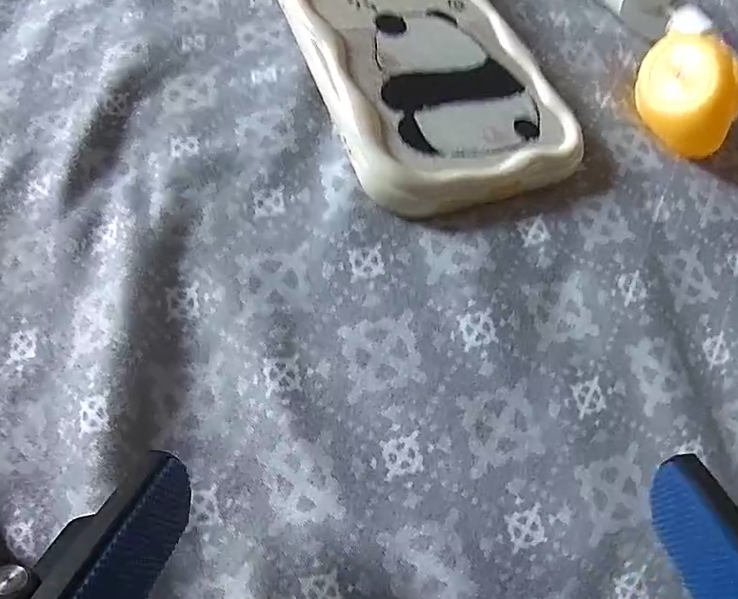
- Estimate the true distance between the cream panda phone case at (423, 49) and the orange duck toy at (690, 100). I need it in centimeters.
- I'd say 10.0 cm.
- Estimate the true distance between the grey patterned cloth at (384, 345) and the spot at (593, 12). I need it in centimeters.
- I'd say 19.9 cm.
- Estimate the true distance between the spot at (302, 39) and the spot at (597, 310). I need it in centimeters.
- I'd say 12.9 cm.
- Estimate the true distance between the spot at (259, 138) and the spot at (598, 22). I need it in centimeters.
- I'd say 17.0 cm.
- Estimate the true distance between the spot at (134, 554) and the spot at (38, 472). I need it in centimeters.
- I'd say 6.3 cm.
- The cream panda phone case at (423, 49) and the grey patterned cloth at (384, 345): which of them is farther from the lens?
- The cream panda phone case is deeper.
